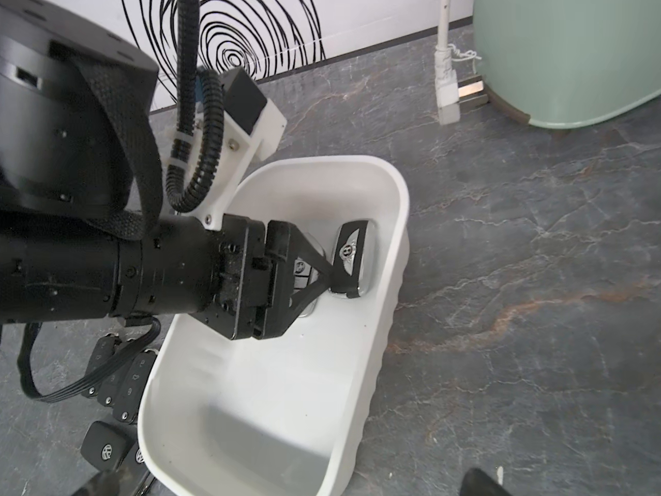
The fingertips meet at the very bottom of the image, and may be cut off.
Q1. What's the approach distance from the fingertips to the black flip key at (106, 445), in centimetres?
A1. 16.4 cm.

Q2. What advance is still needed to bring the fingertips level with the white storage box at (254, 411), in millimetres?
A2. 146 mm.

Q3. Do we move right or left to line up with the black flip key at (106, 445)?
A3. Left.

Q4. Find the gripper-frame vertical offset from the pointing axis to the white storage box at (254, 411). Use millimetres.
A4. Down: 129 mm.

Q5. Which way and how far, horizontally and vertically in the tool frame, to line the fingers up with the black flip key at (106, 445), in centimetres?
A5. Left: 17.5 cm, then down: 18.9 cm.

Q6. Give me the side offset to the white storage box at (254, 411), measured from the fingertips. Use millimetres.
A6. Left: 31 mm.

